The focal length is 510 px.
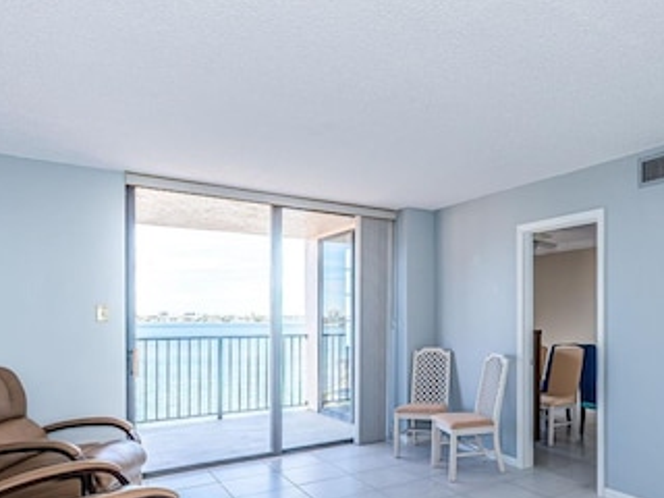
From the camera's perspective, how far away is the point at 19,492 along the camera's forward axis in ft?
9.73

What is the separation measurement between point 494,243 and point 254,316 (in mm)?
3462

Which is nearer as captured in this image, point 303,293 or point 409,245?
point 409,245

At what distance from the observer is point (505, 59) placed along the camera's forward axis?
88.9 inches

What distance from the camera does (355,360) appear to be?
5.25 m

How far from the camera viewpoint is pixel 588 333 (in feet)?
23.2

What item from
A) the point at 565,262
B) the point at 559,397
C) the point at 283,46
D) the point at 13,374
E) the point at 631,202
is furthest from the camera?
the point at 565,262

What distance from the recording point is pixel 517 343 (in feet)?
13.7

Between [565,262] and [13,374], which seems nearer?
[13,374]

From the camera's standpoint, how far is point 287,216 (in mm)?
5757

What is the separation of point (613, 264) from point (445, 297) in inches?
84.6

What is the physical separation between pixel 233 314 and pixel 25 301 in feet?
9.30

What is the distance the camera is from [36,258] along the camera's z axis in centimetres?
431

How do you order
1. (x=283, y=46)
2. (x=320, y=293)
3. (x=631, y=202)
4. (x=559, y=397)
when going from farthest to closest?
(x=320, y=293) > (x=559, y=397) > (x=631, y=202) > (x=283, y=46)

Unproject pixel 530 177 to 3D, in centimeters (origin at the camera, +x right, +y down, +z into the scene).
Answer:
(165, -59, 409)

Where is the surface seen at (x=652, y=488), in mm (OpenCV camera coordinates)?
(2122, 1588, 2848)

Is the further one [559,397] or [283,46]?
[559,397]

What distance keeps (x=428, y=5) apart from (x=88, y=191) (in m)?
3.33

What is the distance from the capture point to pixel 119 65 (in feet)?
8.89

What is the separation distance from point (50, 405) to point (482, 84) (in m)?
3.74

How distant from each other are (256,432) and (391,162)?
3581mm

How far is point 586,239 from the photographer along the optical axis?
6525 mm

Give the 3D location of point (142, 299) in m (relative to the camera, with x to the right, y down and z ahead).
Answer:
(-1.59, 0.51, 5.11)
